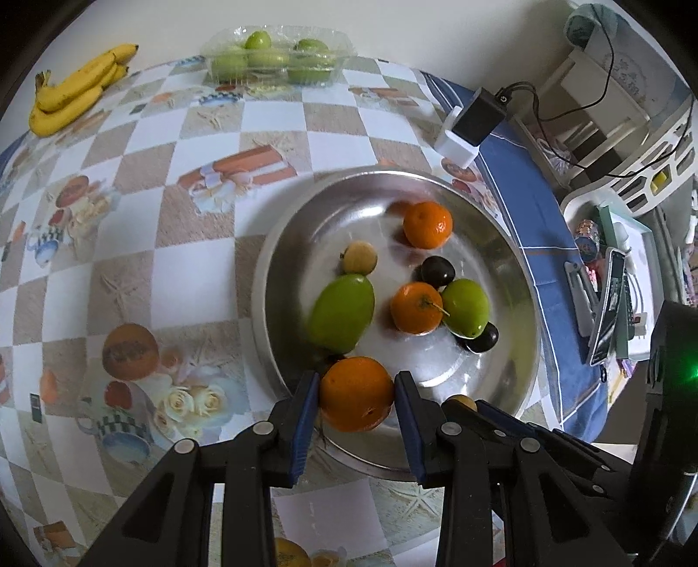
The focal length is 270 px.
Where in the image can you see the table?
(183, 270)

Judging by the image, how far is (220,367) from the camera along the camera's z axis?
15.6 centimetres

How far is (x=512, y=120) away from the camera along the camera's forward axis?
1.388ft

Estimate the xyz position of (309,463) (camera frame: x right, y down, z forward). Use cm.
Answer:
(-2.9, 10.3, 15.4)

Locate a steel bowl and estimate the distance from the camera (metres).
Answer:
[519,279], 0.217 metres

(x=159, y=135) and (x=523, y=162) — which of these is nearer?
(x=159, y=135)

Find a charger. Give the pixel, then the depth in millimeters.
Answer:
(471,121), 228 millimeters

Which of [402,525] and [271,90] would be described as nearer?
[402,525]

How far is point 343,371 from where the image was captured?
11.7 cm

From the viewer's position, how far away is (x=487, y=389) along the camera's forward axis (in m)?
0.204

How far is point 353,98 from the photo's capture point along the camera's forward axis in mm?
264

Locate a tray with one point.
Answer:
[279,56]

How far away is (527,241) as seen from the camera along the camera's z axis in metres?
0.281

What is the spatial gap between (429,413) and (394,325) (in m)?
0.114

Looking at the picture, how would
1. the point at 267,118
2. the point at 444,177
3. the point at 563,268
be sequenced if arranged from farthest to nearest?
the point at 563,268, the point at 444,177, the point at 267,118

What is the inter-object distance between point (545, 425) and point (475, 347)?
14.6 cm

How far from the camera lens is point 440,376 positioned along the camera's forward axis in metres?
0.198

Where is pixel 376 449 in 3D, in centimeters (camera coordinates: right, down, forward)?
(1.4, 8.9, 15.1)

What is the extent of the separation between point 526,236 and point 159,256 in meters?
0.390

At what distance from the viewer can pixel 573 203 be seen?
349 millimetres

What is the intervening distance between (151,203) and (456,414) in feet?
0.906
